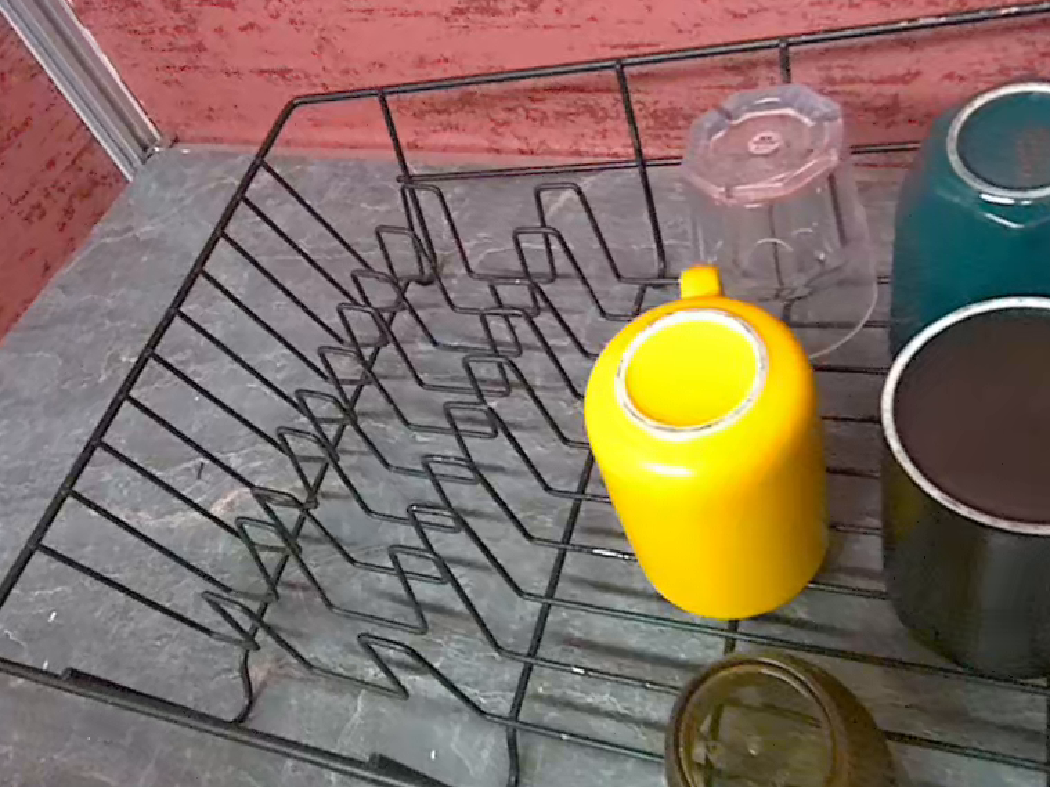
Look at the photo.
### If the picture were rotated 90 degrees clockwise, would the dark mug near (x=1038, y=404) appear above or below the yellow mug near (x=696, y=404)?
below

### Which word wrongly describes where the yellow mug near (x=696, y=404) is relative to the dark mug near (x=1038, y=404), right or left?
right

